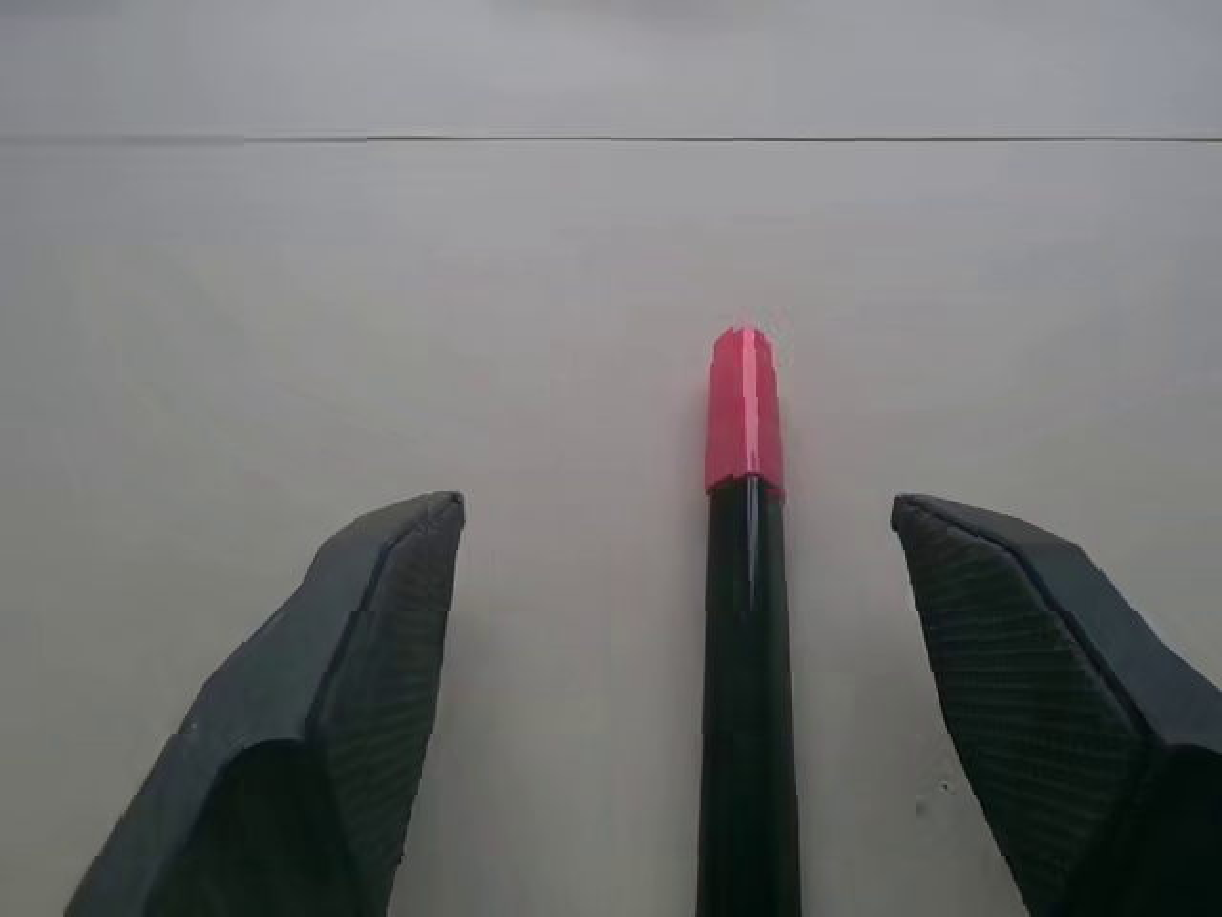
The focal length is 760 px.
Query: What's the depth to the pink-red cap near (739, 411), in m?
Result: About 0.119 metres
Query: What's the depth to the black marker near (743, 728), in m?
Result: About 0.091 metres
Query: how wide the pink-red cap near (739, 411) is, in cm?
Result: About 1.1 centimetres
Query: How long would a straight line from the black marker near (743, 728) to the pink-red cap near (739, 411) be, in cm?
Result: About 4.9 centimetres
